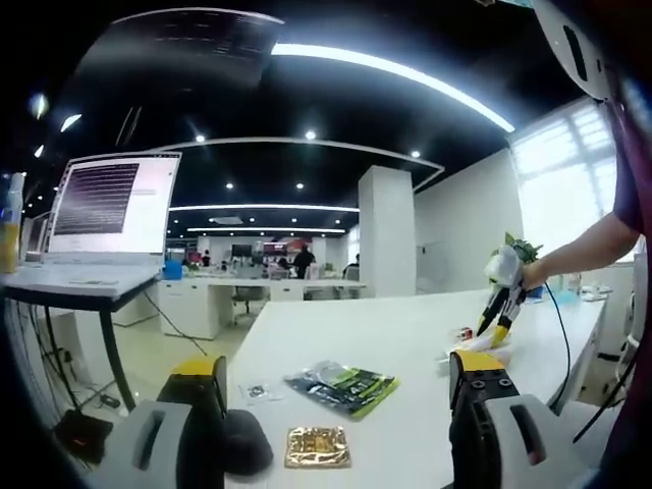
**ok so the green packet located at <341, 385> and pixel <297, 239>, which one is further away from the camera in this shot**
pixel <297, 239>

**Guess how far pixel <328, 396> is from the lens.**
0.26 metres

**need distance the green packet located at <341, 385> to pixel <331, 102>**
2.56 metres

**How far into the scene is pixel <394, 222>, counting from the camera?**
3.09 metres

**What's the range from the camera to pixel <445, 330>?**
0.54 metres

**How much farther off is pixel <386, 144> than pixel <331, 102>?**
0.74 metres

